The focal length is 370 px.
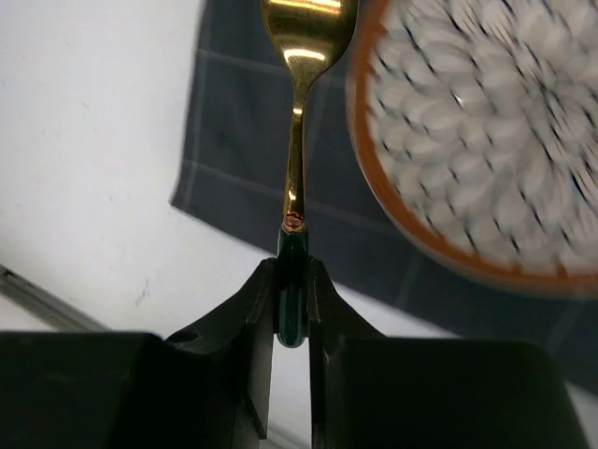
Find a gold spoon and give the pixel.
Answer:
(295, 140)

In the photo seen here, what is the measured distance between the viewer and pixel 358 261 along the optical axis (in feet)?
0.90

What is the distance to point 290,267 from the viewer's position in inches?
5.26

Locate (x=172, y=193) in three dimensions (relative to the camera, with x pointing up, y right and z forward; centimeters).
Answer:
(2.6, -12.4, 33.6)

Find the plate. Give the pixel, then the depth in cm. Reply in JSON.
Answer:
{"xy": [486, 140], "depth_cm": 21.7}

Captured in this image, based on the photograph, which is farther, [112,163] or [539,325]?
[112,163]

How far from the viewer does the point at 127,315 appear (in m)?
0.41

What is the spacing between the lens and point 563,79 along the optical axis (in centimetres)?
19.6

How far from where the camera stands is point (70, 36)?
34.1cm

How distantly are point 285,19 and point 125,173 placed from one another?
10.48 inches

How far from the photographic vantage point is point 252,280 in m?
0.12

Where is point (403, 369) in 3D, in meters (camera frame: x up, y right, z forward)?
(-0.013, 0.008, 0.032)

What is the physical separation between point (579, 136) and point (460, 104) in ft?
0.21

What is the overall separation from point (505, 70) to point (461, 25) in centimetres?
3.6

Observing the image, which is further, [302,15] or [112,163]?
[112,163]

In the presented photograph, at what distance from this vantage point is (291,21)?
0.495 feet

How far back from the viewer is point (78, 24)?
0.33m

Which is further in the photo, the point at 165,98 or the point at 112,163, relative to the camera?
the point at 112,163

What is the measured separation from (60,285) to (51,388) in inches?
19.91
